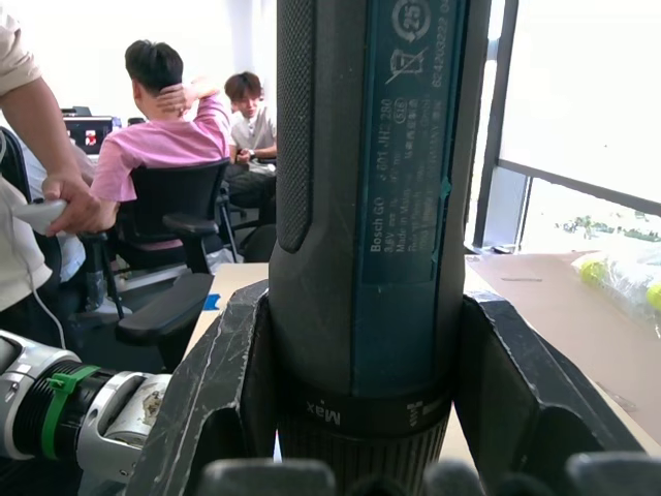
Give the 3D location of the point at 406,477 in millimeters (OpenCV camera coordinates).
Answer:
(14, 44, 77)

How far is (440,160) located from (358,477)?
5.9 centimetres

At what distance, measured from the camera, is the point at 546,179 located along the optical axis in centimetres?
118.0

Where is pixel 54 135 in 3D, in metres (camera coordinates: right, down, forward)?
(-0.463, -0.184, 0.671)

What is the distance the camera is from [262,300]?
0.08 meters

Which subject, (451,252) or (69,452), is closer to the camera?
(451,252)

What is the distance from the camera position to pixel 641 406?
32.8cm

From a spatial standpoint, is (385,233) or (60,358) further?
(60,358)

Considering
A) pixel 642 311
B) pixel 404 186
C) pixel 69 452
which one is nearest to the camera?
pixel 404 186

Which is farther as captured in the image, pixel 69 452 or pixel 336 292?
pixel 69 452

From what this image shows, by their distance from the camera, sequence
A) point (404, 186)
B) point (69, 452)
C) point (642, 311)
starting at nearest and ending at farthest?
point (404, 186) < point (69, 452) < point (642, 311)

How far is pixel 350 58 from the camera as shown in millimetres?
58

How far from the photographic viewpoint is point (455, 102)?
0.198 ft

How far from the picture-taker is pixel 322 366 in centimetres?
7.1

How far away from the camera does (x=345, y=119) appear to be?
0.195 feet

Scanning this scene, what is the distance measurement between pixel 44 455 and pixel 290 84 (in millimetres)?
270

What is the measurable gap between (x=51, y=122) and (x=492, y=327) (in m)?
0.81

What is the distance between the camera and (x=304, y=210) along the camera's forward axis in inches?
2.56

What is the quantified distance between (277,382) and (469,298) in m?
0.04

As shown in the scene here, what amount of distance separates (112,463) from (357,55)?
24.5cm

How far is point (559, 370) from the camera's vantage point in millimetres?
60

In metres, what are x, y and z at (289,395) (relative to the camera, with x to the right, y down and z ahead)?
(-0.008, 0.029, 0.078)
